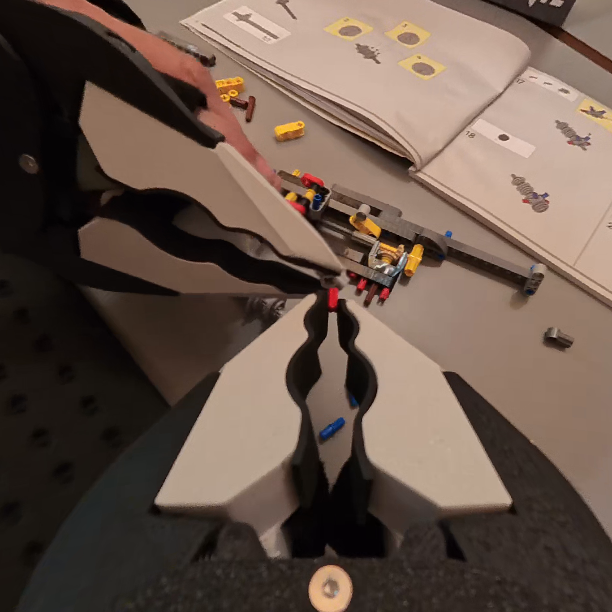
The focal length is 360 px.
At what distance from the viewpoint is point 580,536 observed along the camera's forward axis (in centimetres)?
5.2

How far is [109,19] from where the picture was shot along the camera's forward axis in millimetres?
157

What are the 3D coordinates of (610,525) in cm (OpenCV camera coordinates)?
(16.8, 12.1, 17.2)

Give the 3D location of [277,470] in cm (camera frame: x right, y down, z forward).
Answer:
(-0.5, 3.2, 6.8)

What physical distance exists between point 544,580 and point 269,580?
0.133 feet

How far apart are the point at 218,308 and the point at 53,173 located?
108mm

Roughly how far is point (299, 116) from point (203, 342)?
20.7cm

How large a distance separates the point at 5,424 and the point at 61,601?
16.7cm

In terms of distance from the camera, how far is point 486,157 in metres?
0.29

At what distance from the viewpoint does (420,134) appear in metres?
0.29

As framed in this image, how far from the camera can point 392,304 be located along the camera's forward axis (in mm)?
236

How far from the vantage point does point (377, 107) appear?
0.29 m

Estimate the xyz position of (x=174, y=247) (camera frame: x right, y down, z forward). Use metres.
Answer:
(-0.052, -0.022, 0.155)

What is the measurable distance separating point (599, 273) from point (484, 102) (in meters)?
0.17

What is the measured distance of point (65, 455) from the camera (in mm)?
173

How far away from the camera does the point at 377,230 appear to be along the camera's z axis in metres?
0.25

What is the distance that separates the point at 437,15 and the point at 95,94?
0.38 metres

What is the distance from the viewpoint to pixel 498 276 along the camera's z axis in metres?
0.25
